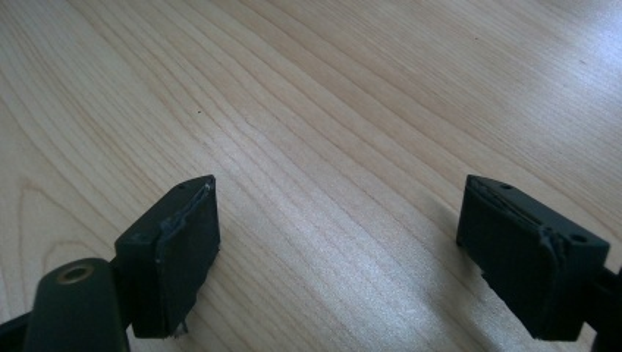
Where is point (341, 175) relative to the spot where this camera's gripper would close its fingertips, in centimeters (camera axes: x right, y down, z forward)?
(0.2, -0.9, 0.2)

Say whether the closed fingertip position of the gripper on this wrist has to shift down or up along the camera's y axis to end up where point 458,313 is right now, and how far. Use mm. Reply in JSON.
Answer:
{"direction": "down", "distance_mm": 32}

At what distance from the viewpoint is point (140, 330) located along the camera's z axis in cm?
6.1

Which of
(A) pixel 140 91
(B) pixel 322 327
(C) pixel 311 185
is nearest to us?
(B) pixel 322 327

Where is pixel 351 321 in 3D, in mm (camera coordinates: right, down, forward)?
(12, 42, 92)

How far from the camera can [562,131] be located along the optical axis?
0.405 feet

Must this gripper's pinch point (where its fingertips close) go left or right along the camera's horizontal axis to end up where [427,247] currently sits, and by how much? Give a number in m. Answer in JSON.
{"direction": "right", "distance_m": 0.029}

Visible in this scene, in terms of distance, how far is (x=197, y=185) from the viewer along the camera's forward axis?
80 millimetres

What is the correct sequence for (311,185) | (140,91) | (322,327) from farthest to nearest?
(140,91) > (311,185) > (322,327)

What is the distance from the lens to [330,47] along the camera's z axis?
0.147 metres

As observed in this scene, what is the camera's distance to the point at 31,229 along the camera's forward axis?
0.106m

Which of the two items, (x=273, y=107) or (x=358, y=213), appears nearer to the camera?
(x=358, y=213)

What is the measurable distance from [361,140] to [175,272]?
8.3cm

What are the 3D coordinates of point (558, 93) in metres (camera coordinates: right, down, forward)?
(0.105, -0.035, 0.133)

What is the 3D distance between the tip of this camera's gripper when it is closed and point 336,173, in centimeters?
1.0

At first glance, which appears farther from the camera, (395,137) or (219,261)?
(395,137)

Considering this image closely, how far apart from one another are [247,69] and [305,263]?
0.292ft

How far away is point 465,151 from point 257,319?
9.3cm

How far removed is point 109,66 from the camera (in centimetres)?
14.3

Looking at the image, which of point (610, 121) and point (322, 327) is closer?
point (322, 327)

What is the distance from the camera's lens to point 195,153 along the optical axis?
12.0 centimetres

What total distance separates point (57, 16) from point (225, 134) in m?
0.121

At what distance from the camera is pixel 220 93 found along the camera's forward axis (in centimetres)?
13.4

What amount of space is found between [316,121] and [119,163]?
0.076m

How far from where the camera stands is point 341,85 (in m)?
0.136

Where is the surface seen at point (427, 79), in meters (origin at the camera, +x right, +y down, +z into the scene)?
(0.051, -0.042, 0.137)

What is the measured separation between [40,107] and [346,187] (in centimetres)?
13.1
